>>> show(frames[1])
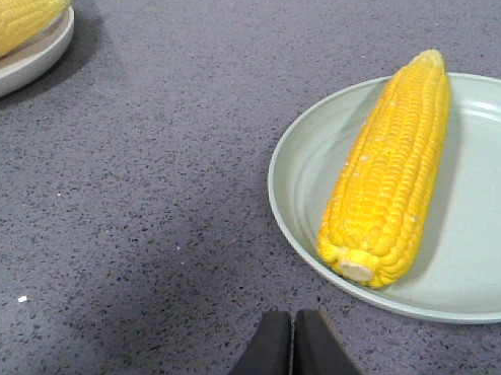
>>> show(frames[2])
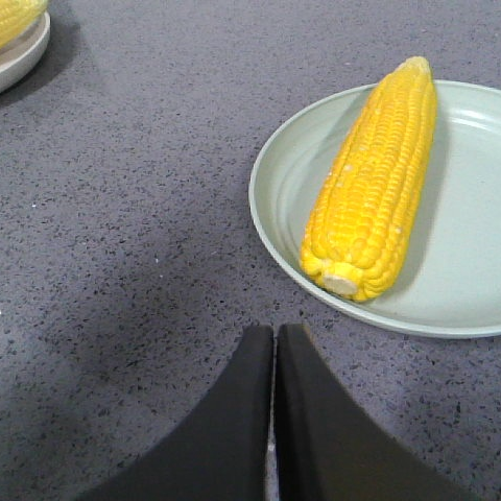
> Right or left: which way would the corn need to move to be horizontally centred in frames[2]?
Left.
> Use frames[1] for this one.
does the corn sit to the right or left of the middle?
Right.
